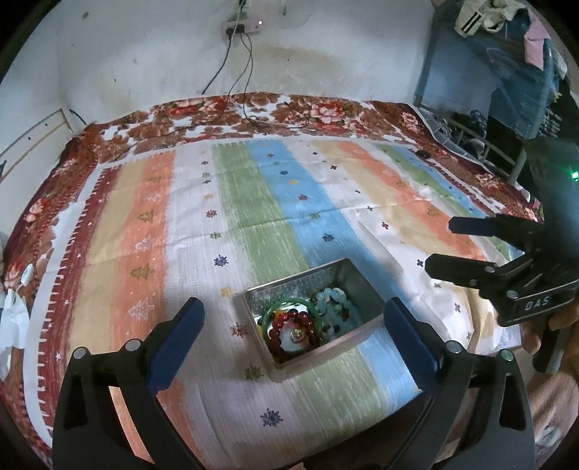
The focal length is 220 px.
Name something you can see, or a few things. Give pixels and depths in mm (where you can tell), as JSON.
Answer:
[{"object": "silver metal tin", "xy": [365, 285], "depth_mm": 256}, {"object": "pale turquoise bead bracelet", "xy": [334, 299]}, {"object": "dark red bead bracelet", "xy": [303, 320]}, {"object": "green bangle", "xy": [273, 308]}, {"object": "striped bedspread", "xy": [274, 203], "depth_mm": 447}]

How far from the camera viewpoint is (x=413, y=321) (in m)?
0.08

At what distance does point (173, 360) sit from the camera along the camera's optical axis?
0.237 feet

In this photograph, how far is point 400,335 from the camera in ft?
0.29

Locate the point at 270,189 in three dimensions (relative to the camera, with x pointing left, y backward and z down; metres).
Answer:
(0.050, -0.478, -0.108)

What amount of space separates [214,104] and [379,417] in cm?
116.3

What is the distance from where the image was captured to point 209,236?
0.36m

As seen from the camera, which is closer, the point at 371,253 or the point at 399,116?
the point at 371,253

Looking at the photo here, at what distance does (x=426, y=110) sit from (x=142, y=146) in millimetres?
1654

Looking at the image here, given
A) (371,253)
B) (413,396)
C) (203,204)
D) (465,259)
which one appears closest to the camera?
(465,259)

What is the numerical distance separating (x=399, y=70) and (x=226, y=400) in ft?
5.43

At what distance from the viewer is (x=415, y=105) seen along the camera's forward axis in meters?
1.19

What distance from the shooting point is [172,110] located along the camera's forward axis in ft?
2.57

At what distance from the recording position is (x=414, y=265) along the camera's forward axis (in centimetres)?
36.3

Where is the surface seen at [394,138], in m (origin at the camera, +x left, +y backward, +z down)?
(-0.507, -0.957, -0.504)

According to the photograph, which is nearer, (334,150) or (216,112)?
(334,150)

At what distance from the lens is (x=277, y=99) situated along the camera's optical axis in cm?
90.7

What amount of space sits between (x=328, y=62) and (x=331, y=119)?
1.256ft
